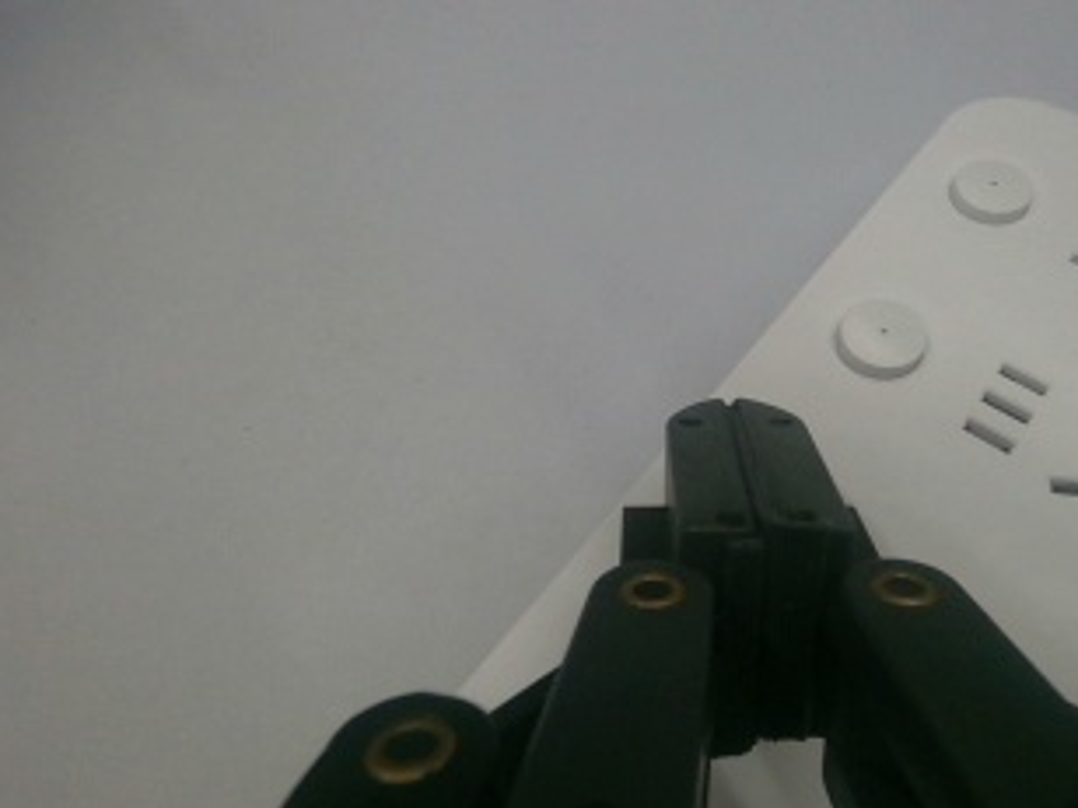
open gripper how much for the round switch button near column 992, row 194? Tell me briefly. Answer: Maybe 1.5 cm.
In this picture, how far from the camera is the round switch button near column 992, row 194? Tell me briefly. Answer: 13.8 cm.
